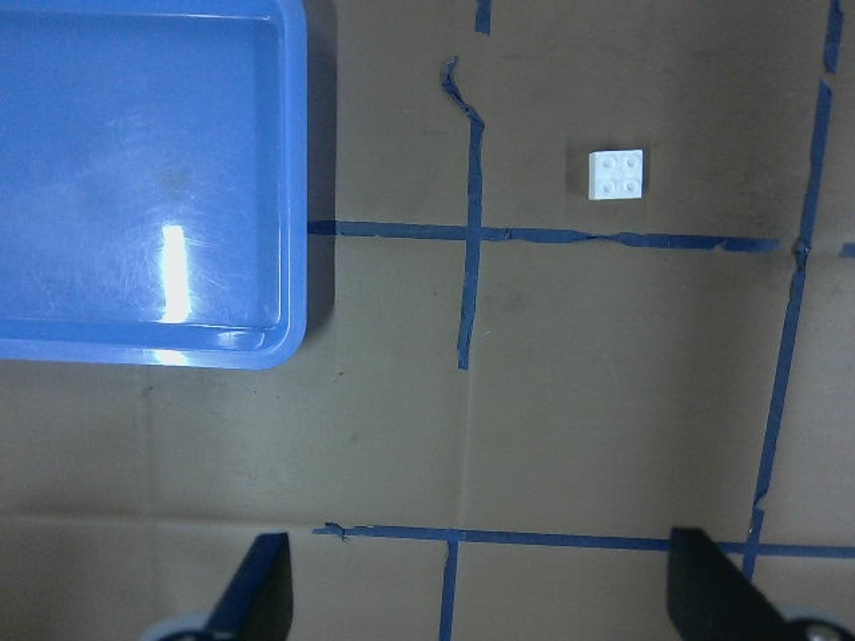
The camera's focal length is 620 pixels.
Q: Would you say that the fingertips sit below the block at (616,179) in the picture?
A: Yes.
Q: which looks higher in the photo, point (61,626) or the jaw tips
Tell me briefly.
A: In the photo, the jaw tips appear higher than point (61,626).
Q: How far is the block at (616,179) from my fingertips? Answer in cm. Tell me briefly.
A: The fingertips are 32.1 cm from the block at (616,179).
